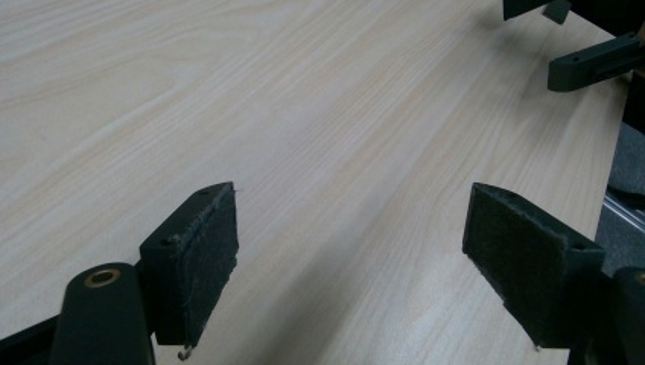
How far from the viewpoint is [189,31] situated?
0.197 metres

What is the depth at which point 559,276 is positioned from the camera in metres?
0.066

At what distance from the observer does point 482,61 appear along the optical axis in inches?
9.97

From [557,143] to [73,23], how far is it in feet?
1.003

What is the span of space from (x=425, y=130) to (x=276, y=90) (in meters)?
0.092

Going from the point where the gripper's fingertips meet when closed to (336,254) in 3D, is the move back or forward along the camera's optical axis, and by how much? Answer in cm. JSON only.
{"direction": "forward", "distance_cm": 3.4}

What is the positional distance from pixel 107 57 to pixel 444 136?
0.195 metres

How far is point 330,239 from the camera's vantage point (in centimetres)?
15.1

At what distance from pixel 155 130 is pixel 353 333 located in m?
0.129

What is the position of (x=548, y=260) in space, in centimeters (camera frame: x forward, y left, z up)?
(6.9, -4.7, -1.6)

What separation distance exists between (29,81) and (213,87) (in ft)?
0.274

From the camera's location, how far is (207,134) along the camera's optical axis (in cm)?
16.4

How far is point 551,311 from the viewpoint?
6.8 cm

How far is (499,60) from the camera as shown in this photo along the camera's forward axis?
0.259 metres

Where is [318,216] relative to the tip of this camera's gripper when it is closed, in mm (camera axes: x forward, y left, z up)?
(41, 11, -8)

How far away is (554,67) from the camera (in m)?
0.191

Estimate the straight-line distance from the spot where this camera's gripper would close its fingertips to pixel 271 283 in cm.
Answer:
5.0

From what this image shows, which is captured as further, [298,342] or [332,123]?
[332,123]

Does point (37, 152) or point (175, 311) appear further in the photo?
point (37, 152)

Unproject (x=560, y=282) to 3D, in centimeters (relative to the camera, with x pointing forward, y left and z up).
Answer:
(6.6, -4.8, -2.0)

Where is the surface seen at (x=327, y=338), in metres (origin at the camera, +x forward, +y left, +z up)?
(0.129, -0.002, -0.061)

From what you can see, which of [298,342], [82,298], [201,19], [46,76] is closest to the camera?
[82,298]

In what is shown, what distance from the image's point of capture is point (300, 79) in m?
0.198

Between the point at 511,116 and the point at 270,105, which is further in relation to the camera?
the point at 511,116

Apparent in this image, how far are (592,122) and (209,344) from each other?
293mm

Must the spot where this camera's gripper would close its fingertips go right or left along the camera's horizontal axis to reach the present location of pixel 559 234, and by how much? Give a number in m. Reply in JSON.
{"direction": "right", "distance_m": 0.039}

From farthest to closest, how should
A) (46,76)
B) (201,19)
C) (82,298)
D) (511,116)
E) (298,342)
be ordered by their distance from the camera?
(511,116) → (201,19) → (46,76) → (298,342) → (82,298)
